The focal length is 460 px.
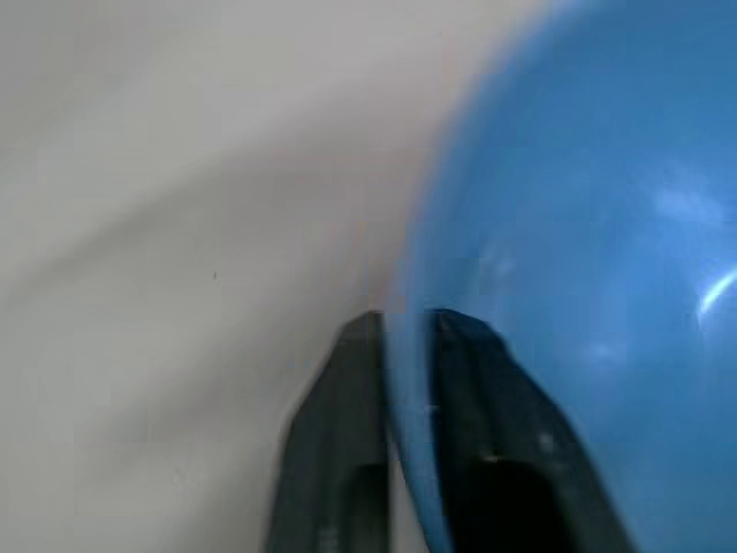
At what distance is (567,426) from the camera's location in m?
0.063

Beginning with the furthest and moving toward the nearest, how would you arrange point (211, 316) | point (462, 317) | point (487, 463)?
1. point (211, 316)
2. point (462, 317)
3. point (487, 463)

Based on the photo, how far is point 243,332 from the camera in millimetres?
118

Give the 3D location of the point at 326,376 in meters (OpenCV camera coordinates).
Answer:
(-0.005, 0.015, 0.068)

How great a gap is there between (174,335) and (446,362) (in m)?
0.075

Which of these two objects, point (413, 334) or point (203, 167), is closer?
point (413, 334)

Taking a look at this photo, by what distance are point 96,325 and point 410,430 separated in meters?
0.086

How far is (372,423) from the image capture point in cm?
6.1

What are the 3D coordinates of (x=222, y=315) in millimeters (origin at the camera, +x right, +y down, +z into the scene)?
(-36, 10, 119)

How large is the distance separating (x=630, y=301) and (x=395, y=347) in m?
0.077

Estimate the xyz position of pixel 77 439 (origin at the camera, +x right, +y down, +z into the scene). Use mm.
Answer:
(-66, 37, 104)

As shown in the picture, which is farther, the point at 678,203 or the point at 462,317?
the point at 678,203

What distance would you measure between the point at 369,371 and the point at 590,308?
0.076 m

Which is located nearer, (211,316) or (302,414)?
(302,414)

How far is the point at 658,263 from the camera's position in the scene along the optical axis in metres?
0.122

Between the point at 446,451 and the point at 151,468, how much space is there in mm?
75

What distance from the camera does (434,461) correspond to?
6.8 cm

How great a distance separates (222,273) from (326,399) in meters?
0.067

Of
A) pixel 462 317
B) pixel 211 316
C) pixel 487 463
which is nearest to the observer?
pixel 487 463

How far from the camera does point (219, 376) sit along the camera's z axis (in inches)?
4.47

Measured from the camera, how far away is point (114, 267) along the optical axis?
0.117 meters

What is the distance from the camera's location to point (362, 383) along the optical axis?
66mm

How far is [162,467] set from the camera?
0.343 ft
